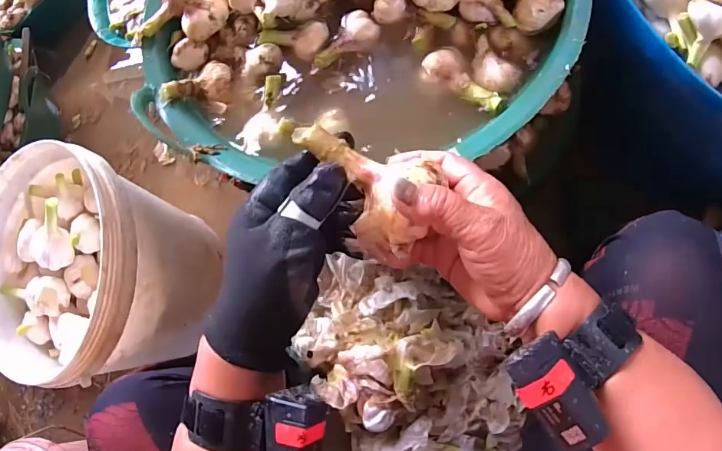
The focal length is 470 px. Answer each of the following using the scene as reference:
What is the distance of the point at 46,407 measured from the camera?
866 millimetres

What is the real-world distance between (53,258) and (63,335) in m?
0.099

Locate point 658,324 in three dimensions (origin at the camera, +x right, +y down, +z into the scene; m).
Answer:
(0.194, 0.065, 0.261)

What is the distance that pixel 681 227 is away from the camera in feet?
0.934

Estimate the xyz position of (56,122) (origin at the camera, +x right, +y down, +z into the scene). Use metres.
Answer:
(-0.760, -0.254, 0.971)

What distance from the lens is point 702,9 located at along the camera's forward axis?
1.116 ft

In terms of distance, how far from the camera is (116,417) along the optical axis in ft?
1.093

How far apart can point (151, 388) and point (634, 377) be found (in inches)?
15.15

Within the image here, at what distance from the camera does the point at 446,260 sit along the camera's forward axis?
0.323 meters

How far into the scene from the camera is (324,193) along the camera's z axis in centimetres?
28.2

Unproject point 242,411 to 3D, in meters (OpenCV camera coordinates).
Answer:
(-0.076, 0.117, 0.275)

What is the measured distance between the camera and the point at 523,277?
25.8 cm

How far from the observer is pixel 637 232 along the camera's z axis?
0.308 meters

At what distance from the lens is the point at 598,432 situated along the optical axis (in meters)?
0.210
